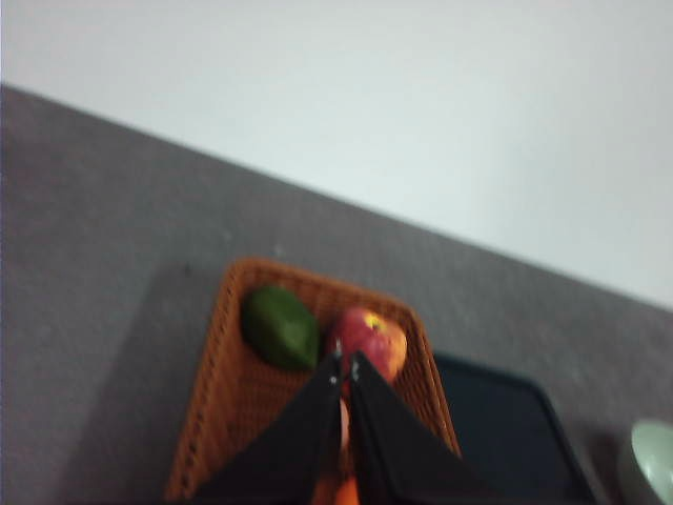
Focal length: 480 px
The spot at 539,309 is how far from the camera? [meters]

0.739

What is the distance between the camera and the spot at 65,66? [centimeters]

63.3

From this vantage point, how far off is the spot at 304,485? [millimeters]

71

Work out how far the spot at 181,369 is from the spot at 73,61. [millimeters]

476

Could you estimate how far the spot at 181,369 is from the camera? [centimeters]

39.4

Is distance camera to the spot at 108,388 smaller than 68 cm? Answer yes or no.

yes

